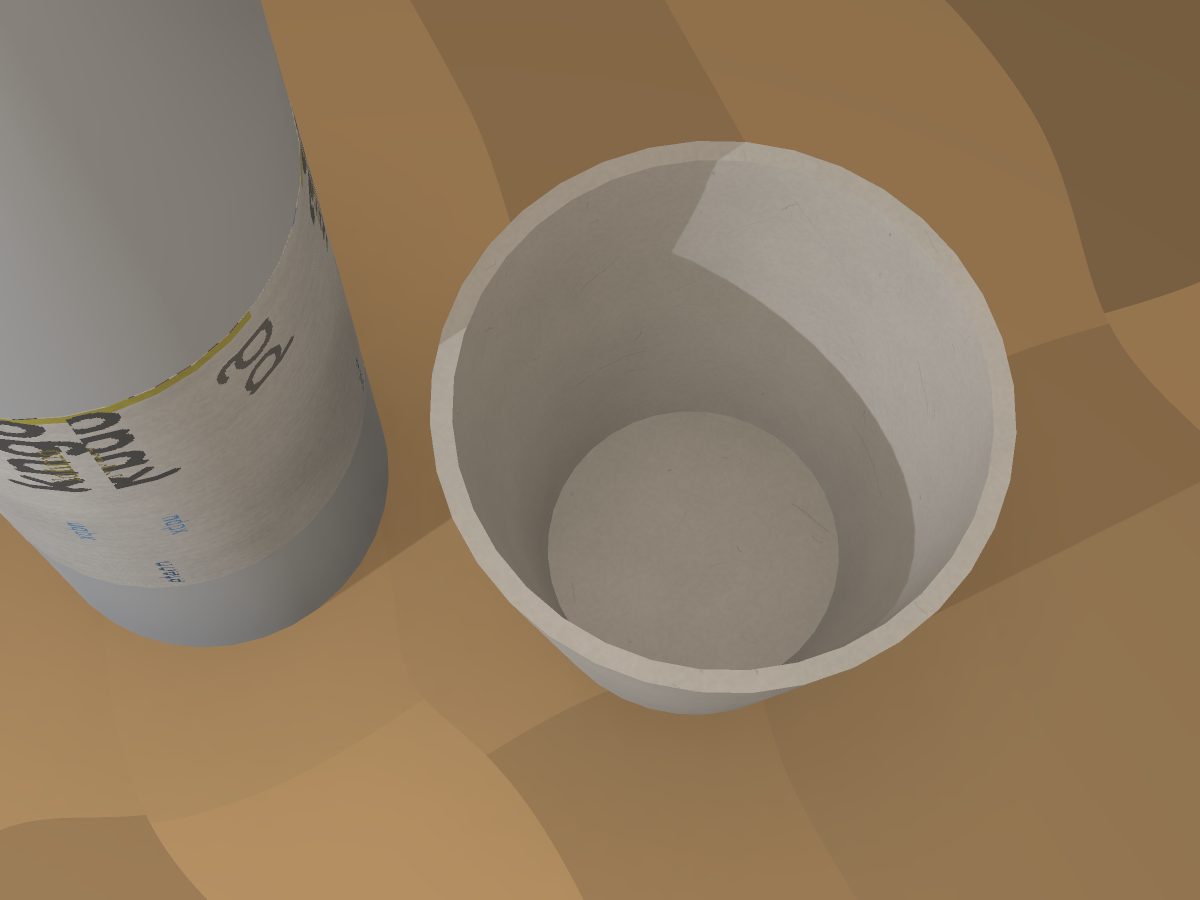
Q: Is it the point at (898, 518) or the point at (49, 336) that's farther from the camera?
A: The point at (898, 518).
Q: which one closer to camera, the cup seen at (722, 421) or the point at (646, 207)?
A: The point at (646, 207).
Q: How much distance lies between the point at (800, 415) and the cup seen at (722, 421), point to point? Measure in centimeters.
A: 1.7 cm.
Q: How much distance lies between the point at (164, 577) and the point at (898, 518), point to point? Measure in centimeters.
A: 11.0 cm.
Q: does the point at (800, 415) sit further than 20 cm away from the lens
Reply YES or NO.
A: YES.
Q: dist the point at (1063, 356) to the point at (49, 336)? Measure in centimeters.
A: 20.2 cm.
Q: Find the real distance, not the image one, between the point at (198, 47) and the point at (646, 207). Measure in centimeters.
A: 10.0 cm.
